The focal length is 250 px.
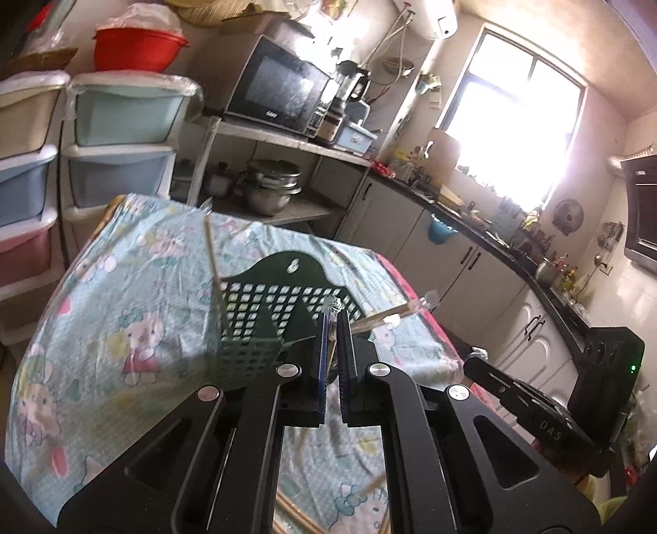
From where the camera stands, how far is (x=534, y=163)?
57.21 inches

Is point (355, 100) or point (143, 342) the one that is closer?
point (143, 342)

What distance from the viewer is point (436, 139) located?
1729 mm

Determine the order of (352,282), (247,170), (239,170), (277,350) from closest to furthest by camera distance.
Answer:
(277,350)
(352,282)
(247,170)
(239,170)

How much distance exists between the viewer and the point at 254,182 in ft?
3.074

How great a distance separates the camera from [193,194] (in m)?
0.628

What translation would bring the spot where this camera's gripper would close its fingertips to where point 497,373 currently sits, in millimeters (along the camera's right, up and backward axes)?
(130, -51, -18)

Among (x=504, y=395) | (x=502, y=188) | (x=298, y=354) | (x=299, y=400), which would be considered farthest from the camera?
(x=502, y=188)

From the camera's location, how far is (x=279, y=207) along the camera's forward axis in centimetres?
104.5

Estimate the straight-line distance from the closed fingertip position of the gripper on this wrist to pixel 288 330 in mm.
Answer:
195

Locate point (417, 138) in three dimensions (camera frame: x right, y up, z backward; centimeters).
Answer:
(73.0, 100.9, -180.1)

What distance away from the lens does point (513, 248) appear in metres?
1.508

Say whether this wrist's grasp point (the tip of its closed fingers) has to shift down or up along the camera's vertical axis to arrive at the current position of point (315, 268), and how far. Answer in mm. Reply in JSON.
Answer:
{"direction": "up", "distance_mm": 28}

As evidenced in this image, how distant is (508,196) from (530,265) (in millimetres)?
604

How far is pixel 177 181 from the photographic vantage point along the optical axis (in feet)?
2.593

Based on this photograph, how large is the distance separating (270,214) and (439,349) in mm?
829

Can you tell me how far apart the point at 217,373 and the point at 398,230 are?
147.3 centimetres

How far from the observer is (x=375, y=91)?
152.4 centimetres

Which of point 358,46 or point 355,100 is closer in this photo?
point 355,100

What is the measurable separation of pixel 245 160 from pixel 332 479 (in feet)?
4.234

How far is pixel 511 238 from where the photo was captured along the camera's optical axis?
5.204ft

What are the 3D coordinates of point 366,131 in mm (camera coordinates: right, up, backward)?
(215, 733, -1282)

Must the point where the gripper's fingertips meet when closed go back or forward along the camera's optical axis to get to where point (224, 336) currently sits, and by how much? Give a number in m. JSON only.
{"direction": "forward", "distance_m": 0.073}

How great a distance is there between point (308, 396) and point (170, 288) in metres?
0.359

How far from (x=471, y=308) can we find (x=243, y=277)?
156.8cm

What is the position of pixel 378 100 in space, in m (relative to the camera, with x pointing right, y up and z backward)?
(0.381, 1.211, -1.590)

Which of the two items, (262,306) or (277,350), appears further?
(262,306)
